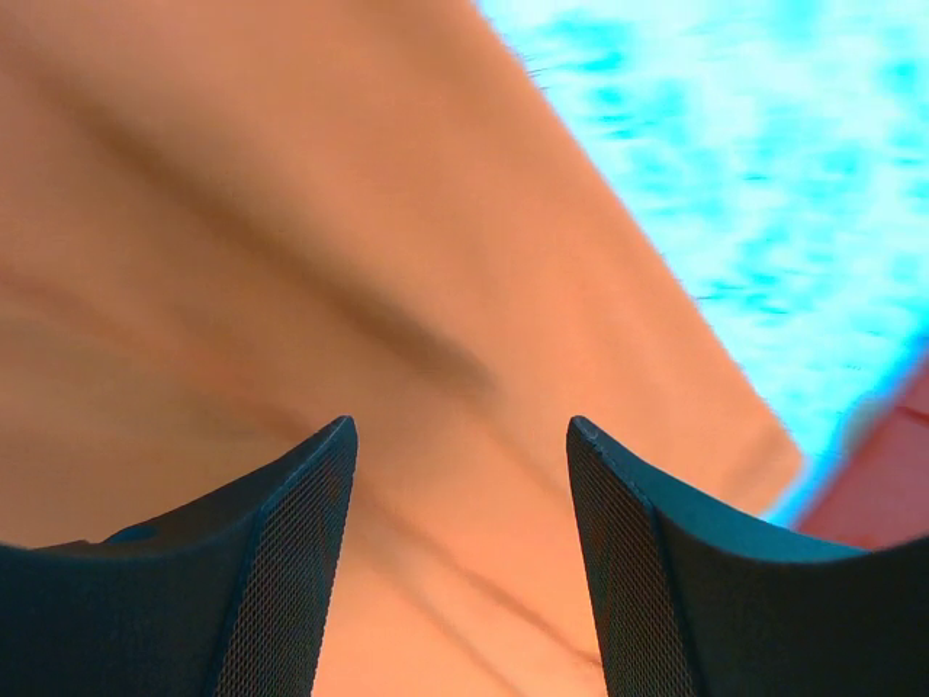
> Relative to the gripper, how far over to the left or right is the orange cloth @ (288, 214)?
[A] left by 4.4 centimetres
[B] right by 4.4 centimetres
[A]
> From where this photo was taken, how far away is the orange cloth?
[A] 7.2 centimetres
[B] 14.6 centimetres
[B]
